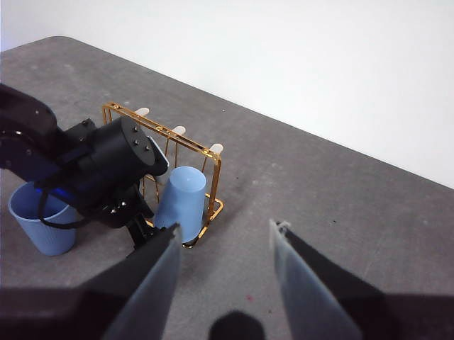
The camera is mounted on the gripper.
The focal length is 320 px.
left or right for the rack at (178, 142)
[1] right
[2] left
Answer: 2
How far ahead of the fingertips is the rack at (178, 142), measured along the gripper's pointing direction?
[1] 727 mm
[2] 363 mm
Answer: 2
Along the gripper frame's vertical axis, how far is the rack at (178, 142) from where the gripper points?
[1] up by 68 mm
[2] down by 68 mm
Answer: 2
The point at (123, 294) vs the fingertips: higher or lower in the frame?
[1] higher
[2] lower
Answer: 2
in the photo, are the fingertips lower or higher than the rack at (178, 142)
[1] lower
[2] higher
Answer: 1
